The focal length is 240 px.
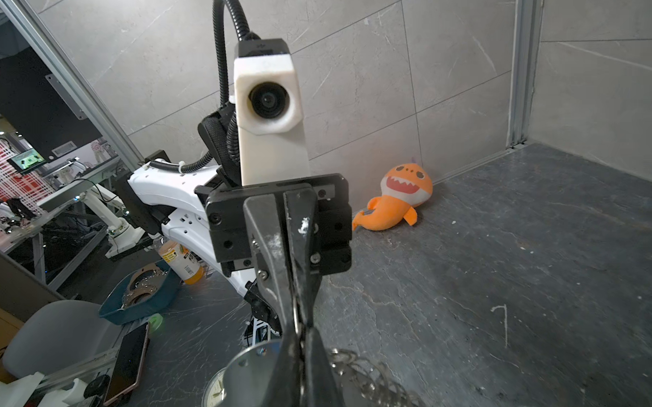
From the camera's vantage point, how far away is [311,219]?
0.14 m

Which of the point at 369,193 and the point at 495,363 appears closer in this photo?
the point at 495,363

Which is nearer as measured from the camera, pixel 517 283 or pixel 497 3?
pixel 517 283

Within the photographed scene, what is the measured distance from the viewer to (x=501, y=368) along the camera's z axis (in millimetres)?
373

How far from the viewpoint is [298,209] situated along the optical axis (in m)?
0.14

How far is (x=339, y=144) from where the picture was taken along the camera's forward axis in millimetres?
702

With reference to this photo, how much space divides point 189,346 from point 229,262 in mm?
535

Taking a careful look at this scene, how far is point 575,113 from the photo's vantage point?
2.082 ft

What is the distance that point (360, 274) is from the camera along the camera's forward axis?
56.8 cm

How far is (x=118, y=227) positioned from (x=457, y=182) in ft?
4.53

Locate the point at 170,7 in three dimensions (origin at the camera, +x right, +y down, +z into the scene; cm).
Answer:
(-32.9, -39.0, 48.0)

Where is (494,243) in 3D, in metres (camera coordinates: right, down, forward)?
(0.336, 0.076, 0.525)

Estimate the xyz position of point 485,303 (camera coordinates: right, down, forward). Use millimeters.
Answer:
(269, 159, 445)

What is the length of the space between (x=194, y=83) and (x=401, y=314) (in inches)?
25.82

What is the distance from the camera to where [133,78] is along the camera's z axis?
521mm

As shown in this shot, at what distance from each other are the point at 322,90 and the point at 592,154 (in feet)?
2.12

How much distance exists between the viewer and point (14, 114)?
527 millimetres

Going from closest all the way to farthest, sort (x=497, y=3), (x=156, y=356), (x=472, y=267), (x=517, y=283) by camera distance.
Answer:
1. (x=517, y=283)
2. (x=472, y=267)
3. (x=156, y=356)
4. (x=497, y=3)

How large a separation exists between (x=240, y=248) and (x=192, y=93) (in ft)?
1.81

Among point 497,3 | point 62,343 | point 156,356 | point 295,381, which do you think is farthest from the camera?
point 62,343

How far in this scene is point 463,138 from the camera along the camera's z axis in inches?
30.46

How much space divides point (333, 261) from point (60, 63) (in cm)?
71.3

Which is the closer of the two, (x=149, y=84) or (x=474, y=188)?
(x=149, y=84)
